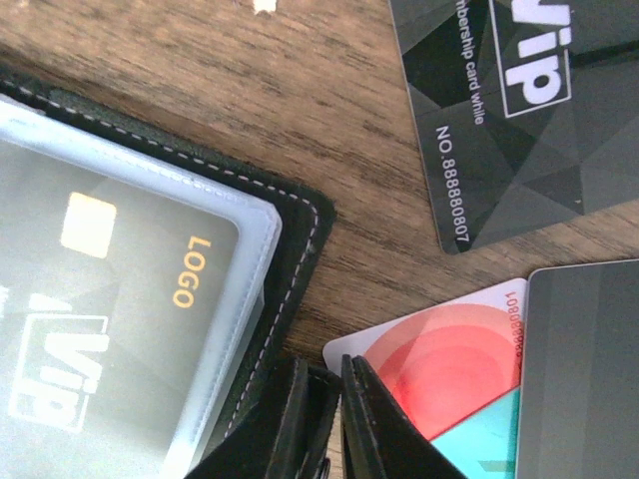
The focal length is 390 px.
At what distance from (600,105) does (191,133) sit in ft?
0.29

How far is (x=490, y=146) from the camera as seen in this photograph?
0.280ft

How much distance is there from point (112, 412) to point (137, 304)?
1.08 inches

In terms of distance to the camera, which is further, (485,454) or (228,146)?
(485,454)

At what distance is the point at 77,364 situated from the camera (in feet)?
0.27

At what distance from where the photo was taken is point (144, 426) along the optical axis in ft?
0.28

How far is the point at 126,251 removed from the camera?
0.243ft

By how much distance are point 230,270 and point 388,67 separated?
0.05 m

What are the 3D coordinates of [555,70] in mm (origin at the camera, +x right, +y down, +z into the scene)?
(51, -36, 82)

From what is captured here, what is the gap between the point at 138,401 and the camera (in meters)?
0.08

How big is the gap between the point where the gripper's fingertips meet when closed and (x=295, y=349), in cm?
1.0

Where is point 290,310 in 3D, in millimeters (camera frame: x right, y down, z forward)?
(-6, 16, 87)

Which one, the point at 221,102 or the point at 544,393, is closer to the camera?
the point at 221,102

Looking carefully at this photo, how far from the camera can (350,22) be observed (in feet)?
0.25

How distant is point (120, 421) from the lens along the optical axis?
0.09m

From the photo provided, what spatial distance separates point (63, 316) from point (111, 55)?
0.05 m

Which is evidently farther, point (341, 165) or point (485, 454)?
point (485, 454)

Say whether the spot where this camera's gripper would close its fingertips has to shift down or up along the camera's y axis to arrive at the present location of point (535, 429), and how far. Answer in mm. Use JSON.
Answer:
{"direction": "down", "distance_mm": 18}

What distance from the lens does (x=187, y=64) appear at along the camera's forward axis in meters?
0.07

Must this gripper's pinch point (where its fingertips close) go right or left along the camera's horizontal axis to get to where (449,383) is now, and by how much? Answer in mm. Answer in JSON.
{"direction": "right", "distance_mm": 33}

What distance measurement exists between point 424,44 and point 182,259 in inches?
2.55

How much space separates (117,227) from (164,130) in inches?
0.85

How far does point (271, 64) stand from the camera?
7.7 centimetres

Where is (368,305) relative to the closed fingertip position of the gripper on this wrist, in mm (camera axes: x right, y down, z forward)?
(11, -18, -1)

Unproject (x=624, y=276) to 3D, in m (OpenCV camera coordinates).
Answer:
(0.078, 0.010, 0.098)
